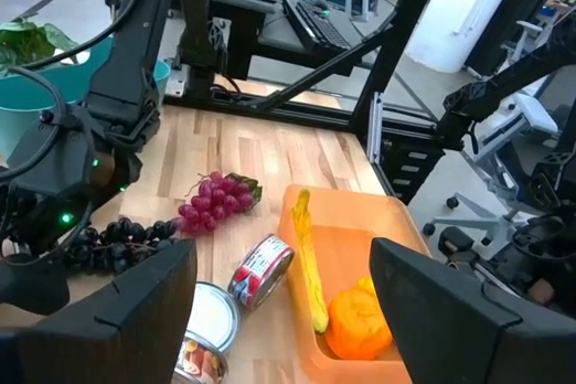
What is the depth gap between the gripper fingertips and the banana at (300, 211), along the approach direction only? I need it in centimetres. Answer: 34.2 centimeters
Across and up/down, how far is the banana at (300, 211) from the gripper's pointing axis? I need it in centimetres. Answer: right by 5.1 centimeters, then down by 13.5 centimeters
